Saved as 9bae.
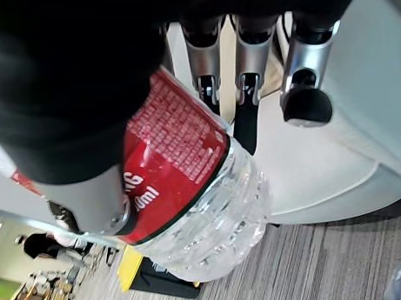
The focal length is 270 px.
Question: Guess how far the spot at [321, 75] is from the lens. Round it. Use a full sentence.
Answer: The spot at [321, 75] has a depth from the camera of 5 inches.

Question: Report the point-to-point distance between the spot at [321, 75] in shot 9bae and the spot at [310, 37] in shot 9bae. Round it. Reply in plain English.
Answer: Straight-line distance, the spot at [321, 75] in shot 9bae to the spot at [310, 37] in shot 9bae: 1 inch.

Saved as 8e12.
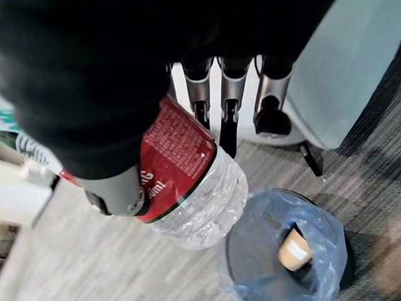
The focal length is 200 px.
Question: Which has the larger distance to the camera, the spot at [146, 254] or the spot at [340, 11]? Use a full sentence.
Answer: Between the spot at [146, 254] and the spot at [340, 11], the greater distance from the camera belongs to the spot at [146, 254].

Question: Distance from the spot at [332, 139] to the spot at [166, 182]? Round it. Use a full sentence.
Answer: The distance from the spot at [166, 182] to the spot at [332, 139] is 18 inches.

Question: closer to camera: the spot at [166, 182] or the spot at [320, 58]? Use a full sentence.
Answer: Of the spot at [166, 182] and the spot at [320, 58], the one in front from the camera's view is the spot at [166, 182].

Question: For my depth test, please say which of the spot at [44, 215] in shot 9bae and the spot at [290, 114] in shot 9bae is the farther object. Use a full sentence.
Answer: Of the spot at [44, 215] in shot 9bae and the spot at [290, 114] in shot 9bae, the more distant from the viewpoint is the spot at [44, 215] in shot 9bae.

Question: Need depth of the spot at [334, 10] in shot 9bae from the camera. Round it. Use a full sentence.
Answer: Relative to the camera, the spot at [334, 10] in shot 9bae sits at a depth of 3 inches.

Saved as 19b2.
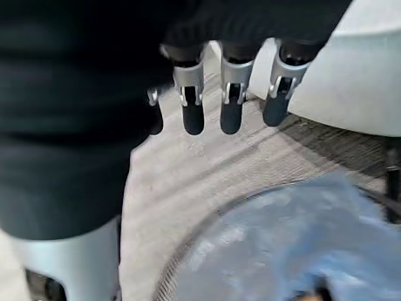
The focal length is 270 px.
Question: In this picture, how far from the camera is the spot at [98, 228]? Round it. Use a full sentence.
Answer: The range from the camera to the spot at [98, 228] is 3 inches.

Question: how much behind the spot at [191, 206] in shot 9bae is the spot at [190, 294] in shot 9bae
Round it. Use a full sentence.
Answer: Measured from the camera, the spot at [190, 294] in shot 9bae sits behind the spot at [191, 206] in shot 9bae by 53 inches.

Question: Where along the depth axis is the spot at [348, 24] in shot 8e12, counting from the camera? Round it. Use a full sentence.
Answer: The camera is separated from the spot at [348, 24] in shot 8e12 by 11 inches.

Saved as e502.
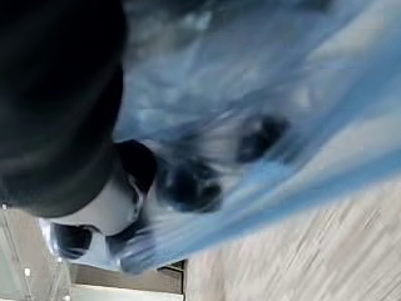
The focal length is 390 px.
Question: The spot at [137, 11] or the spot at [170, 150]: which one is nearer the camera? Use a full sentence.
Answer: Of the spot at [137, 11] and the spot at [170, 150], the lower depth value goes to the spot at [137, 11].

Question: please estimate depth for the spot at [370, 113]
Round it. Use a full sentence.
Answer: The spot at [370, 113] has a depth from the camera of 4 inches.

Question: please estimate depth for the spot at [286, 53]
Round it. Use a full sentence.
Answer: From the look of it, the spot at [286, 53] is 3 inches from the camera.

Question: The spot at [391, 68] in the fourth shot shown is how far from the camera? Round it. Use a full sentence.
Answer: Along the camera's viewing axis, the spot at [391, 68] in the fourth shot shown is 3 inches out.

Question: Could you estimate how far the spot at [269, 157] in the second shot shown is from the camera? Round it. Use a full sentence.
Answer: From where the picture was taken, the spot at [269, 157] in the second shot shown is about 30 inches away.

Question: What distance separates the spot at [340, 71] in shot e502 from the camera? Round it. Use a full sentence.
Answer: Measured from the camera, the spot at [340, 71] in shot e502 is 3 inches away.

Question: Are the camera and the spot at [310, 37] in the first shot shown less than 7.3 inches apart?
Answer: yes

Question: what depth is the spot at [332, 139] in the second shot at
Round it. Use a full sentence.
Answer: The range from the camera to the spot at [332, 139] in the second shot is 16 inches.

